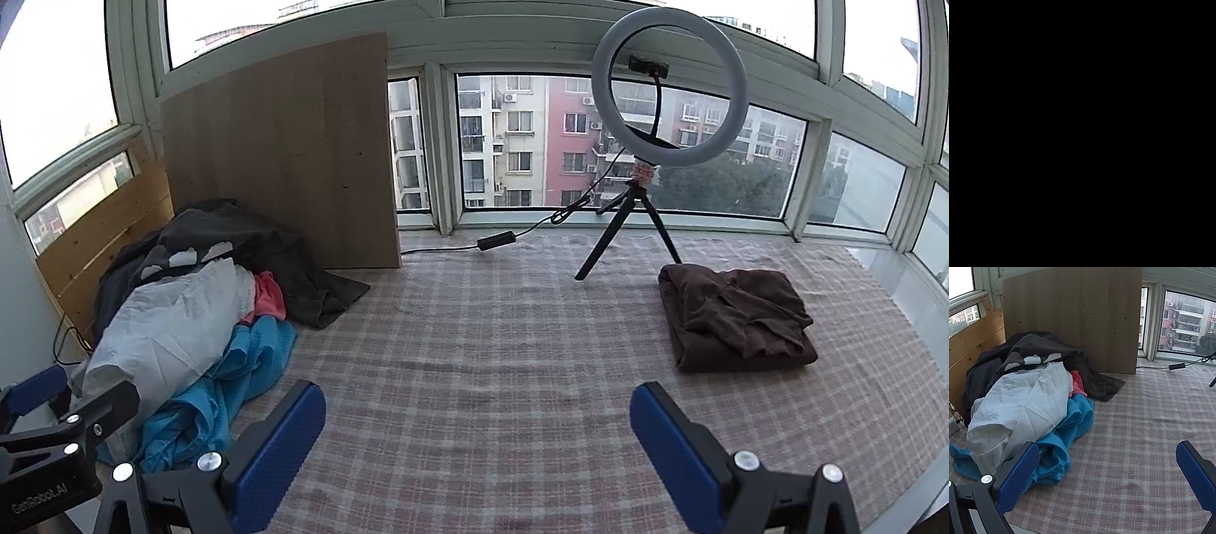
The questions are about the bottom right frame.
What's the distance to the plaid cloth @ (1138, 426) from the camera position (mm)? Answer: I'd say 416 millimeters.
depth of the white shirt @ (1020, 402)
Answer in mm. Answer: 328 millimeters or so.
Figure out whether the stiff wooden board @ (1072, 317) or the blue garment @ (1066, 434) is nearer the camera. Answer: That's the blue garment.
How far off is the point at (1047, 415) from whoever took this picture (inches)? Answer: Depth: 13.3 inches.
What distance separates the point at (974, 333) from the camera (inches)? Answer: It's roughly 20.0 inches from the lens.
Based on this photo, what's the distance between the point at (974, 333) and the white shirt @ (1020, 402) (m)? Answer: My estimate is 0.427 meters.
